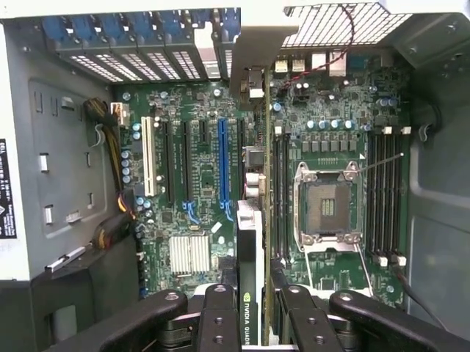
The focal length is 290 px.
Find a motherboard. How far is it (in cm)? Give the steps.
Position in the image: (192, 148)
Edges: (123, 175), (407, 181)
Size in the image = √((407 - 123)² + (181 - 175)²) = 284 px
Real size ≈ 32.0 cm
Depth = focal length · real size / size in the image = 290 · 32.0 / 284 = 32.7 cm
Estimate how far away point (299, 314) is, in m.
0.088
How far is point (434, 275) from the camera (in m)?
0.287
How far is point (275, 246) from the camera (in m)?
0.331
